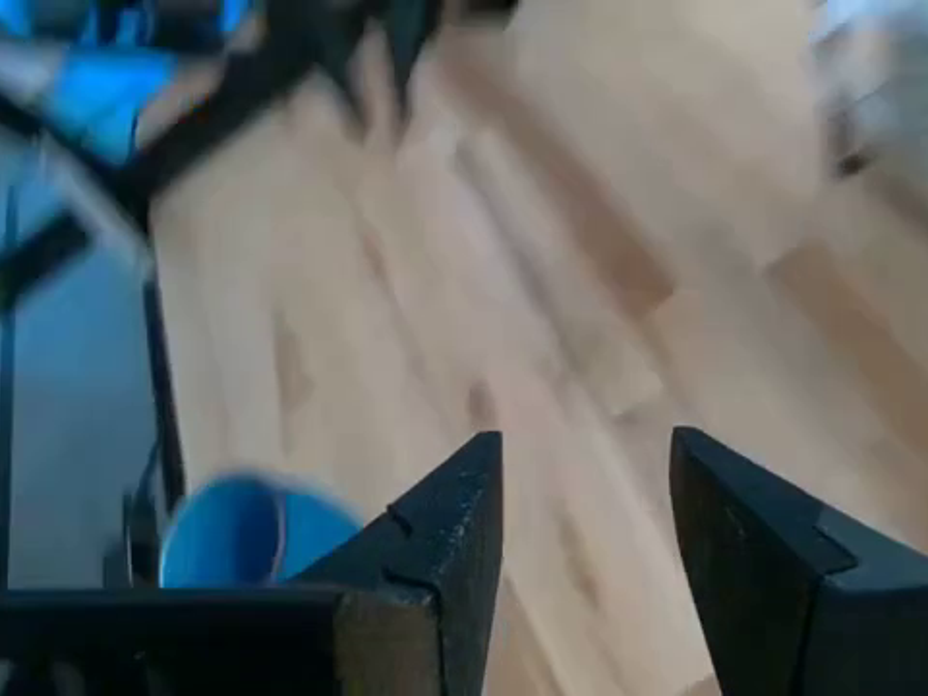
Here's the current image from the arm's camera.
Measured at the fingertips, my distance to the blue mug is 337 millimeters.
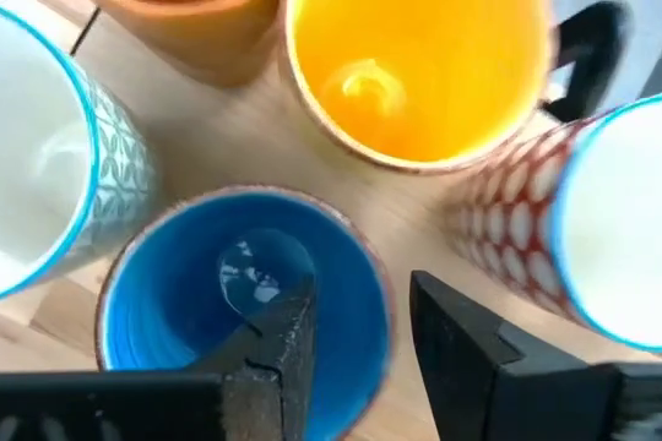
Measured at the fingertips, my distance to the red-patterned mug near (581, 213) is 74 millimeters.
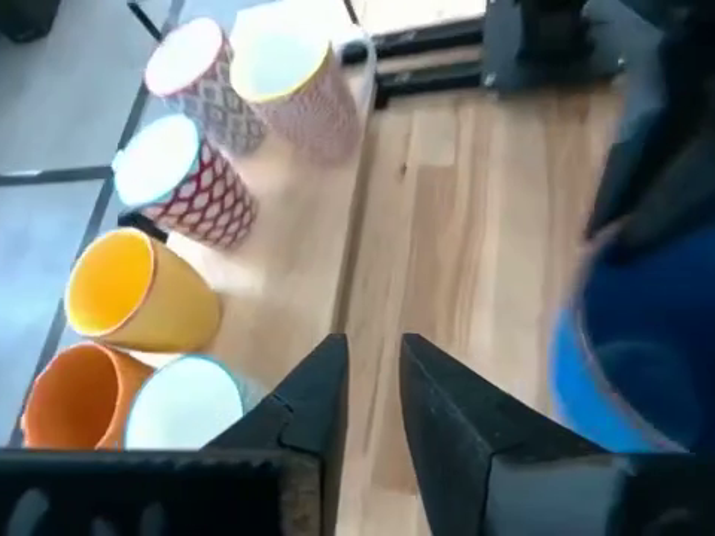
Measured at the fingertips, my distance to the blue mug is 143 millimeters.
